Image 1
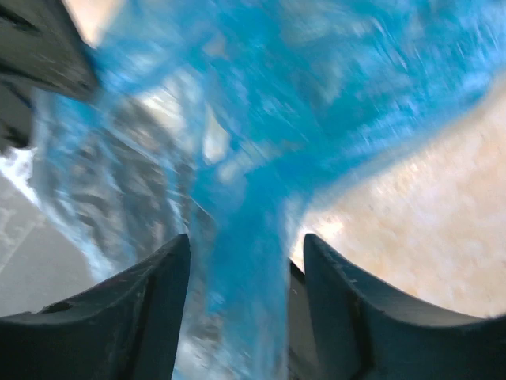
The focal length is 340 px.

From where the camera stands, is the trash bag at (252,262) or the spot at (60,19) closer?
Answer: the spot at (60,19)
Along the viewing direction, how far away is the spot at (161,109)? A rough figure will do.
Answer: approx. 23 centimetres
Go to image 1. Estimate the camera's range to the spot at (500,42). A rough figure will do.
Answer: approx. 17 centimetres
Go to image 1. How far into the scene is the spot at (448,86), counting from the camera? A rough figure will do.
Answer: approx. 19 centimetres
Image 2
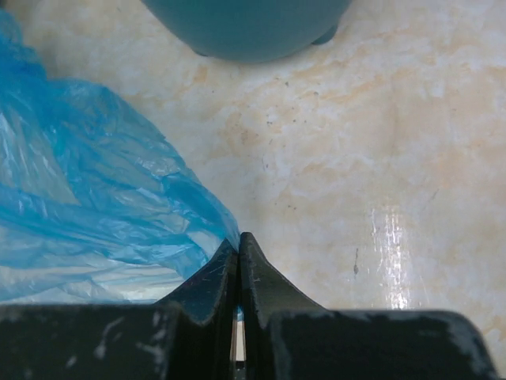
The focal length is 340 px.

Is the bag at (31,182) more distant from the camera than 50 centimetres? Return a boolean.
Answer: false
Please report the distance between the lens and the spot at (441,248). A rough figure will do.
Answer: approx. 29 centimetres
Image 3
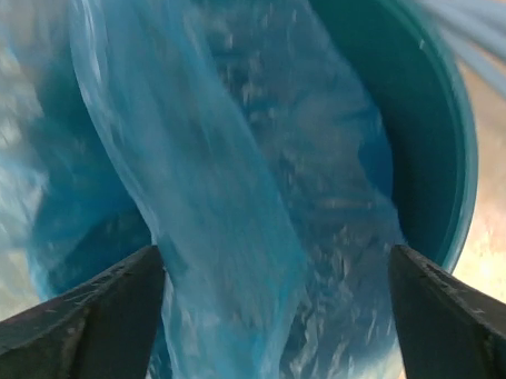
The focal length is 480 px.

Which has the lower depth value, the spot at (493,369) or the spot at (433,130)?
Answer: the spot at (493,369)
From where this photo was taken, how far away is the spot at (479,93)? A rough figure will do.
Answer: approx. 47 centimetres
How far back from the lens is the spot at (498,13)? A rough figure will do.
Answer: approx. 31 centimetres
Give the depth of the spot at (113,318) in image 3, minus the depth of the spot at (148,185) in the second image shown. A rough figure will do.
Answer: -18 centimetres
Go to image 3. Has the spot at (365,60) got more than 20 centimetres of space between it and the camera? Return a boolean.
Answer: true
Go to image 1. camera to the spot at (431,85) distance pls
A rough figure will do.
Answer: approx. 19 centimetres
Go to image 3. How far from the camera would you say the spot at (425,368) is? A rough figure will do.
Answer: approx. 11 centimetres
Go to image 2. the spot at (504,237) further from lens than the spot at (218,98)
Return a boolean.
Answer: false
